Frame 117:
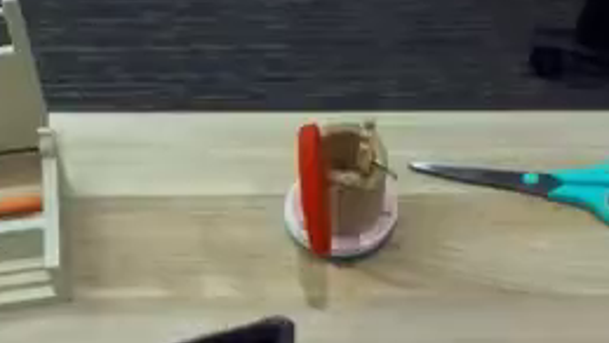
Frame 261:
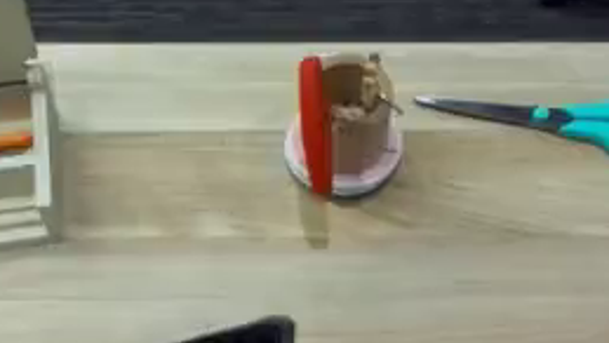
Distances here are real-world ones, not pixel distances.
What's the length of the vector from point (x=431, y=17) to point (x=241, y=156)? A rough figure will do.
about 1.4 m
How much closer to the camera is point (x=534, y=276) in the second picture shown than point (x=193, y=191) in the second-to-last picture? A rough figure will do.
0.1 m
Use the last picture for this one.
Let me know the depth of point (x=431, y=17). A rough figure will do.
about 2.0 m
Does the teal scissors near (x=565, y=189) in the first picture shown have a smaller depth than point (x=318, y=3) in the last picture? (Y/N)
Y
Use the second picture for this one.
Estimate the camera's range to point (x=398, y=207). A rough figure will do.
about 0.6 m
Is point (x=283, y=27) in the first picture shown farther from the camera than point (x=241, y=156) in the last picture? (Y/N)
Y
